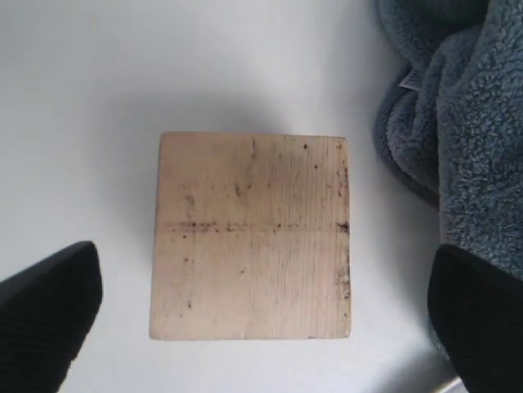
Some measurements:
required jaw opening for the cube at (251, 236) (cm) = 8
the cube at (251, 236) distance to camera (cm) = 16
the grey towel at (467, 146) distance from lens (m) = 0.17
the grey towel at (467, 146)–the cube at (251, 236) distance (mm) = 99
